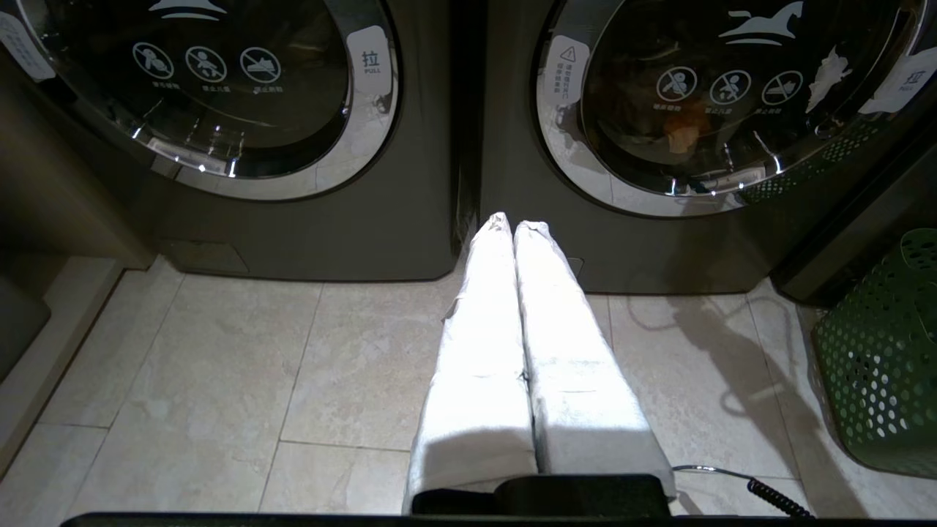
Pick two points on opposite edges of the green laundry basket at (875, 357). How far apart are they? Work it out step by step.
True size ~ 36.6 cm
Edges: (875, 268), (875, 468)
Size in pixels = 468 - 268 = 200 px
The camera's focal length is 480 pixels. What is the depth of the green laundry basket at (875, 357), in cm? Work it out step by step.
Distance from the camera = focal length * true size / size in pixels = 480 * 36.6 / 200 = 87.8 cm
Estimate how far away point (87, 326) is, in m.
1.026
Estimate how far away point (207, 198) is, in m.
0.869
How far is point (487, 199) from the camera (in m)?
0.882
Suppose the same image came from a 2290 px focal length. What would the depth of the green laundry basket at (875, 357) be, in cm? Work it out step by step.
Distance from the camera = focal length * true size / size in pixels = 2290 * 36.6 / 200 = 419.1 cm
